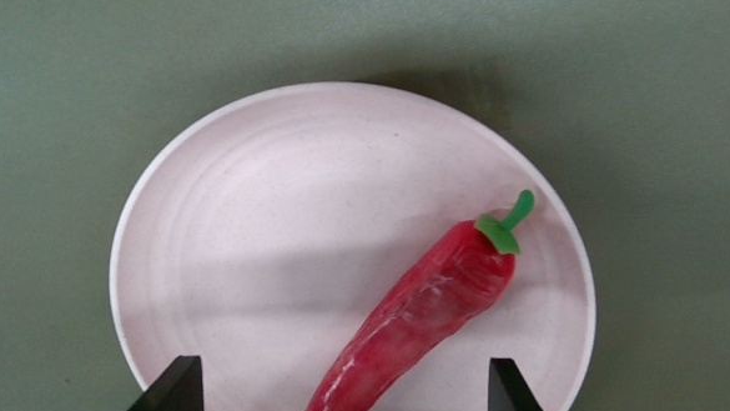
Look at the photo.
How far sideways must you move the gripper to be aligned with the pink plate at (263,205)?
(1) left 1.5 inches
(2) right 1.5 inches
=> 1
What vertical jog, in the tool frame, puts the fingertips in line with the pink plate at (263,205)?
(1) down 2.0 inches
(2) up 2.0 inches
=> 2
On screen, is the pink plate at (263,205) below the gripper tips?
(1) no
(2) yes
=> 1
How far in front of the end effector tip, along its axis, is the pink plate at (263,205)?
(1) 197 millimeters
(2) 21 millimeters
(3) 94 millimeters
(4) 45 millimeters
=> 4
